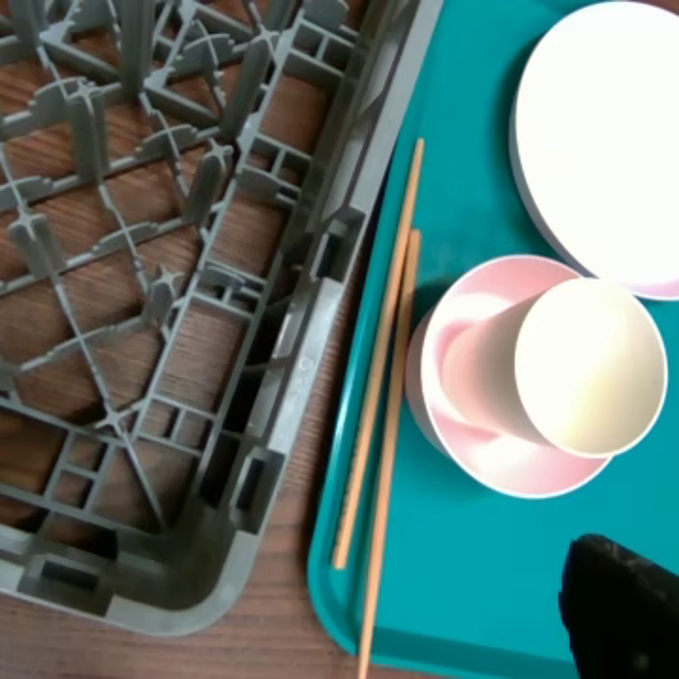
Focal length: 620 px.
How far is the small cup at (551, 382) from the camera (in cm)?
26.6
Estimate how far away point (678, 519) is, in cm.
36.8
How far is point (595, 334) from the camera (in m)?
0.267
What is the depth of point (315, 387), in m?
0.323
